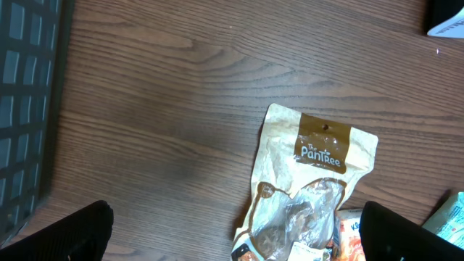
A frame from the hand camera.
- lateral gap from the gripper to the beige snack pouch seen at (316, 154): 0.102m right
- the beige snack pouch seen at (316, 154) approach depth from the gripper tips: 0.176m
